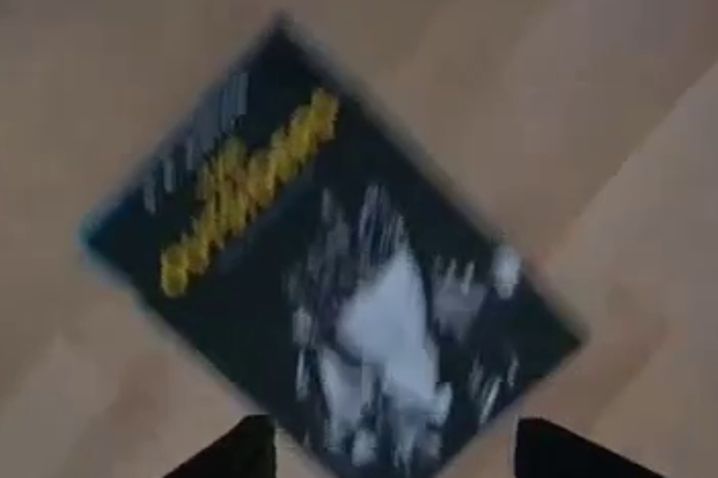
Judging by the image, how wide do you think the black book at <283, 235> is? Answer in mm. 136
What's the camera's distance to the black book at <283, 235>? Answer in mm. 313
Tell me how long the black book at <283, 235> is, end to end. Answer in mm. 206
